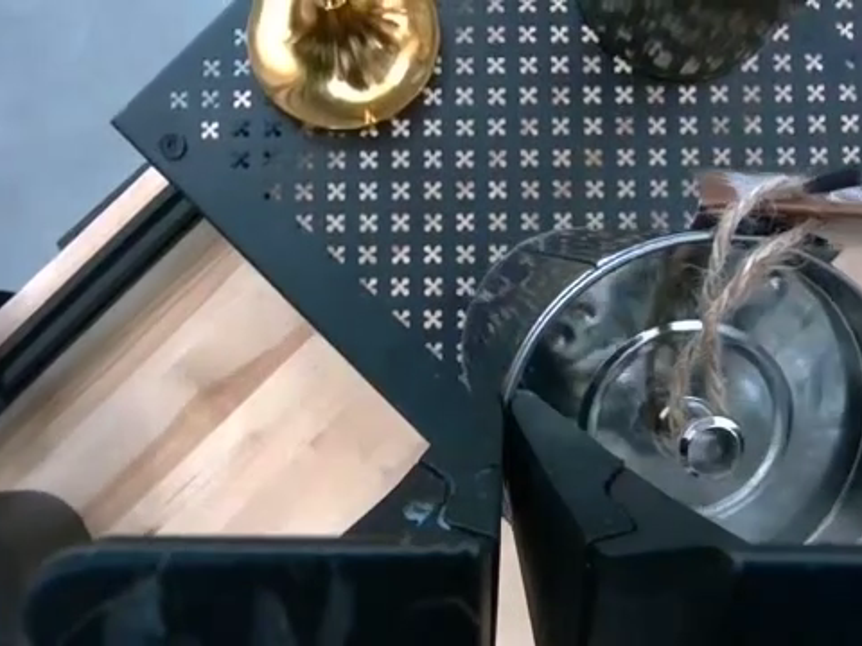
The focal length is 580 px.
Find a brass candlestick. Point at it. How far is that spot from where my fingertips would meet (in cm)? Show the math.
Where the fingertips would meet: at (501, 429), depth ~ 11.0 cm
Brass candlestick: at (342, 52), depth ~ 19.0 cm
Ahead = object depth - fingertip depth = 19.0 - 11.0 = 8.0 cm
Right of the fingertips ~ -4.5 cm
Down from the fingertips ~ -10.9 cm
Total distance = sqrt(ahead**2 + right**2 + down**2) = sqrt(8.0**2 + (-4.5)**2 + (-10.9)**2) = 14.2 cm
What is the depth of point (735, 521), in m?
0.121
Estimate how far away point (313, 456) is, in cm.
33.5
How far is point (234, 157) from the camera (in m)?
0.202
